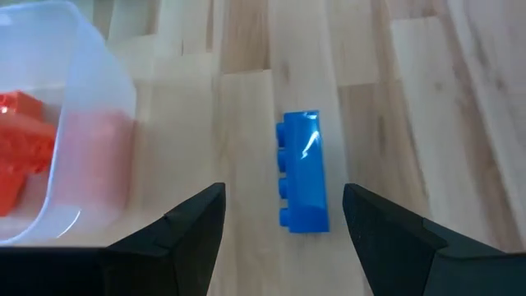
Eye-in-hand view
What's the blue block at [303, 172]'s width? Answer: ~0.9 inches
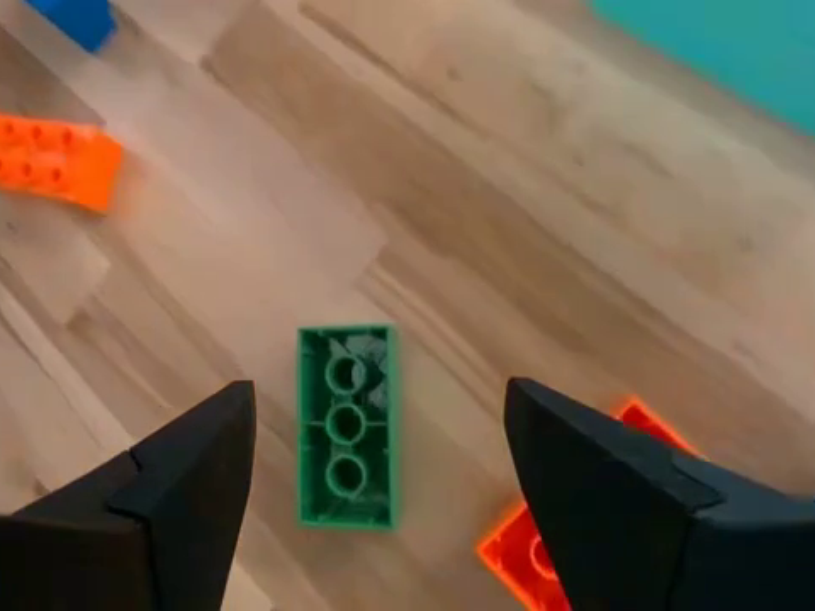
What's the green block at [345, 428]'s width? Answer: ~1.3 inches
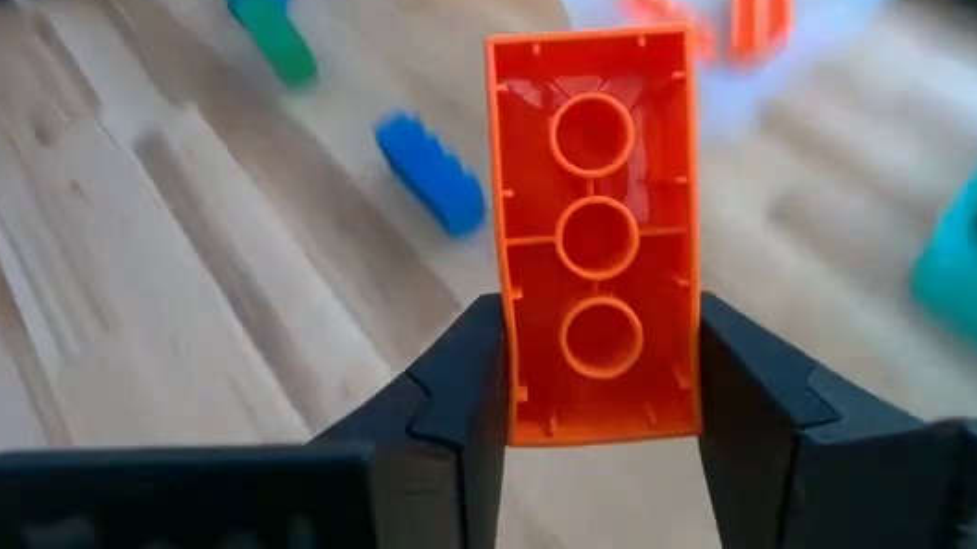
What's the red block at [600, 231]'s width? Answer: ~1.2 inches
